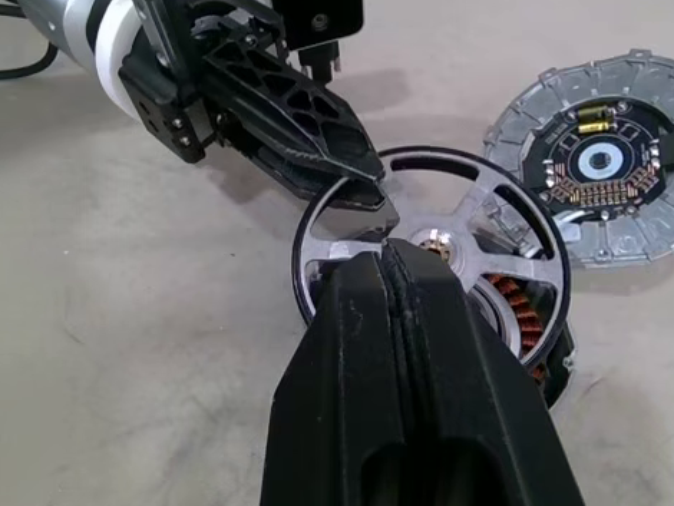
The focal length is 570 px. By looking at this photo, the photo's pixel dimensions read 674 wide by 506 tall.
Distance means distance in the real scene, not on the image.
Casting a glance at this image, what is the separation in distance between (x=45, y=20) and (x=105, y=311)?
116 mm

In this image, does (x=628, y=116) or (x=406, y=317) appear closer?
(x=406, y=317)

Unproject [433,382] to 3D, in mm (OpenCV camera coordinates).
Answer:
(11, 14, 64)

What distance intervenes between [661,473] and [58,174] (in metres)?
0.27

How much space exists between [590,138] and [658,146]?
0.03 metres

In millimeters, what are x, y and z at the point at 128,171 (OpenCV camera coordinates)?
(-100, -39, 269)

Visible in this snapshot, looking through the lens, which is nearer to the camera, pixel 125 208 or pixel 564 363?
pixel 564 363

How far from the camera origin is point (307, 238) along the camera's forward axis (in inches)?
6.69

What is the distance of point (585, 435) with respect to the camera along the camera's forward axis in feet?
0.63

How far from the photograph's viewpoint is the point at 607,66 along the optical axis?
0.708 ft

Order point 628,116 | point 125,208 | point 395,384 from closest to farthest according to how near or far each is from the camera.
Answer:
point 395,384 < point 628,116 < point 125,208

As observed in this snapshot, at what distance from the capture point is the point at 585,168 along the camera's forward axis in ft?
0.68

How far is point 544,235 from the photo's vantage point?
178 millimetres

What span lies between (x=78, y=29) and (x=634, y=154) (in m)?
0.21

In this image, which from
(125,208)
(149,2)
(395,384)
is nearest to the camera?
(395,384)

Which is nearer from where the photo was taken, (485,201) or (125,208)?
(485,201)

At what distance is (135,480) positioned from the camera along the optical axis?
18.0cm

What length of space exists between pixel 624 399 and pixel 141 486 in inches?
6.51

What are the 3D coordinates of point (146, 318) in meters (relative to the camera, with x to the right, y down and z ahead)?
(-0.073, 0.025, 0.219)

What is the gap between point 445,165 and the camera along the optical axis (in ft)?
0.59

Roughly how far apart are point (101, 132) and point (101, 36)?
0.10 meters

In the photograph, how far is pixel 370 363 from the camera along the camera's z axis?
0.217 feet

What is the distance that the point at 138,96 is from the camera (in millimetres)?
198
